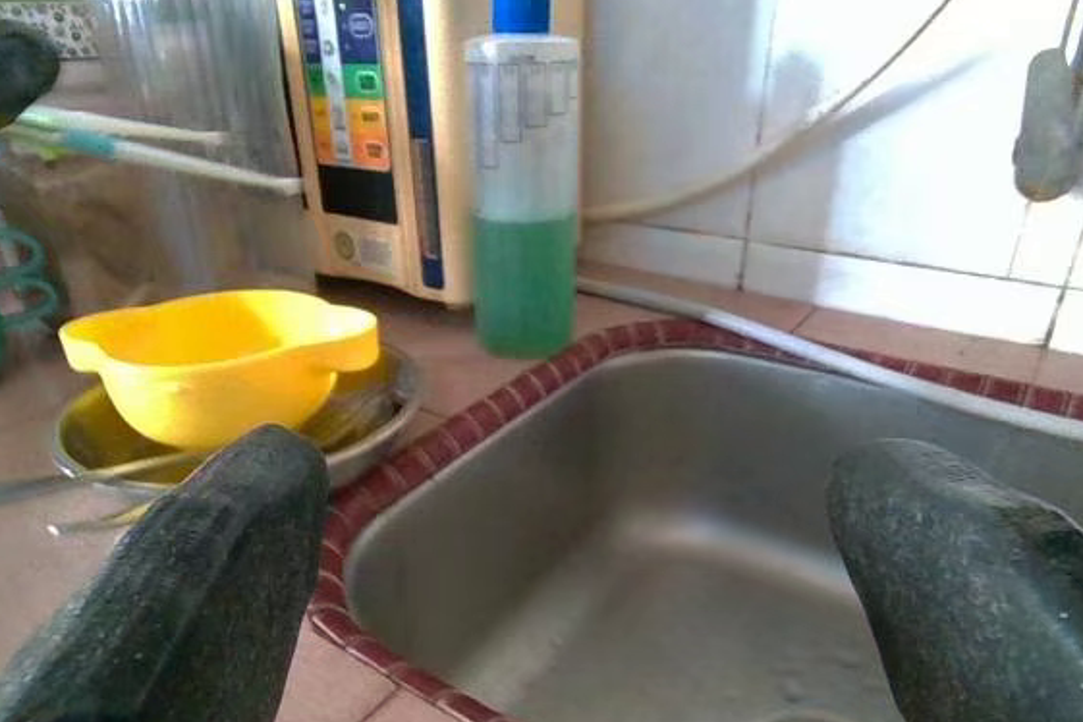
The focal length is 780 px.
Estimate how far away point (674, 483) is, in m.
0.501
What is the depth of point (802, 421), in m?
0.455
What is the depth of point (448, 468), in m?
0.366
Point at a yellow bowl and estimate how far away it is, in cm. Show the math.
Position in the image: (209, 367)
Endpoints: (107, 389), (376, 340)
Size in the image = sqrt((376 - 107)**2 + (389 - 340)**2) = 273 px
True size ~ 11.2 cm
Depth = focal length * true size / size in the image = 780 * 11.2 / 273 = 32.0 cm
